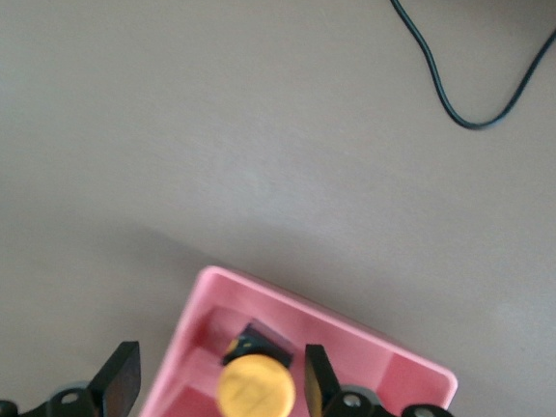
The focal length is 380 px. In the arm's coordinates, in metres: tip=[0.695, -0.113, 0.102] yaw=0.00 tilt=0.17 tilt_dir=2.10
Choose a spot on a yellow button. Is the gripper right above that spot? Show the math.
Yellow button: at (256, 389)
Going straight down, the gripper lands at: (245, 312)
Error right in the image ≈ 0.012 m
Error up in the image ≈ -0.023 m
Image right, in the arm's axes = (cos(yaw), sin(yaw)) = (cos(0.00), sin(0.00)) = (1.000, 0.000)
Image up, in the arm's axes = (-sin(yaw), cos(yaw)) = (0.000, 1.000)
Move = error right × image right + error up × image up = 0.012 × (1.000, 0.000) + (-0.023) × (0.000, 1.000) = (0.012, -0.023) m
Goal = tip + move = (0.695, -0.113) + (0.012, -0.023) = (0.707, -0.136) m
Distance to move = √(0.012² + (-0.023)²) = 0.026 m
Lined up (within 0.02 m)? 0.026 ≥ 0.02, so no
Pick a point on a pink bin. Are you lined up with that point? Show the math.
Pink bin: at (353, 331)
Going straight down, the gripper lands at: (245, 312)
Error right in the image ≈ 0.063 m
Error up in the image ≈ 0.003 m
Image right, in the arm's axes = (cos(yaw), sin(yaw)) = (cos(0.00), sin(0.00)) = (1.000, 0.000)
Image up, in the arm's axes = (-sin(yaw), cos(yaw)) = (0.000, 1.000)
Move = error right × image right + error up × image up = 0.063 × (1.000, 0.000) + 0.003 × (0.000, 1.000) = (0.063, 0.003) m
Goal = tip + move = (0.695, -0.113) + (0.063, 0.003) = (0.758, -0.110) m
Distance to move = √(0.063² + 0.003²) = 0.063 m
Lined up (within 0.02 m)? 0.063 ≥ 0.02, so no
